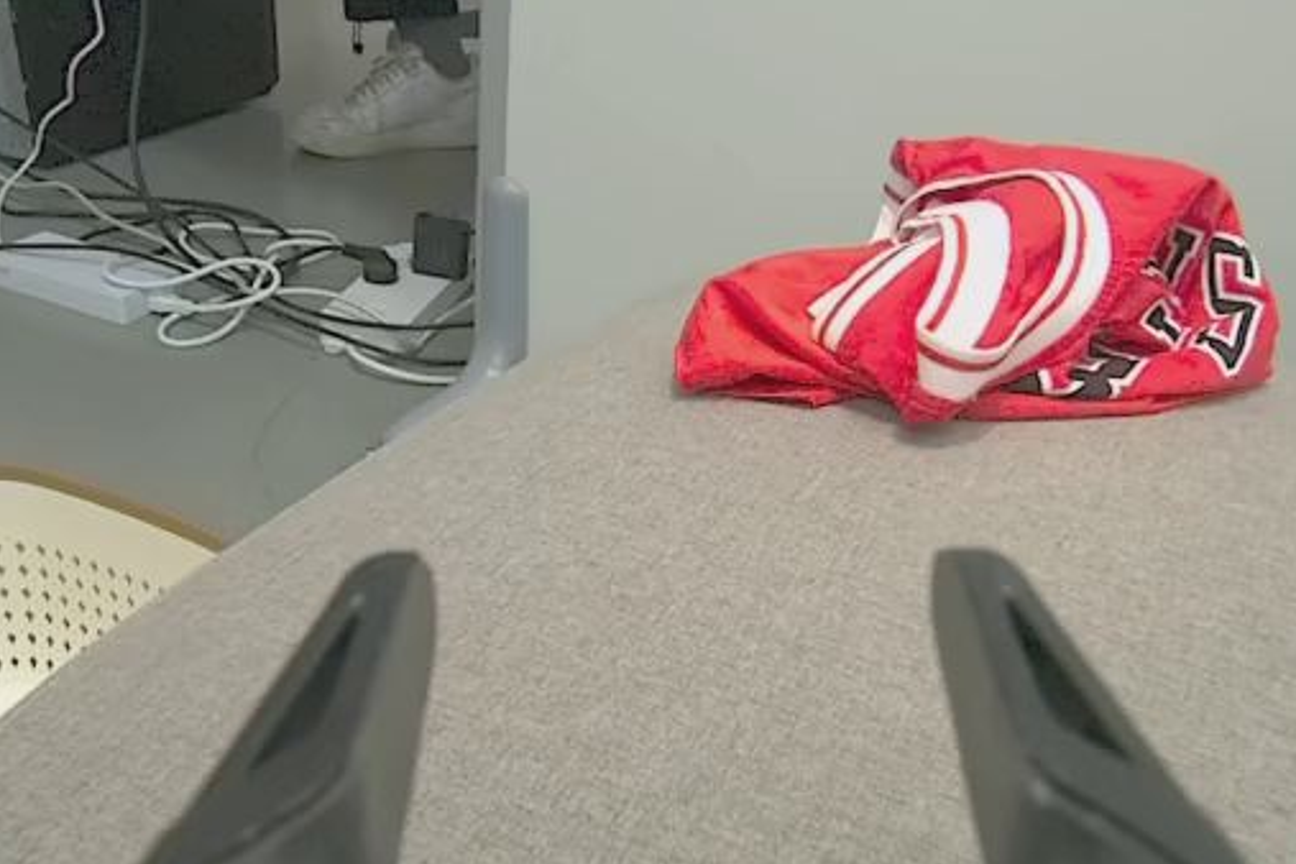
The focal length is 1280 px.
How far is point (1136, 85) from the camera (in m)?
0.771
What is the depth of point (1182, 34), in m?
0.748
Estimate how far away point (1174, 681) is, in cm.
30.6
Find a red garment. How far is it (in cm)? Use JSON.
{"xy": [1049, 292], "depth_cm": 42.1}
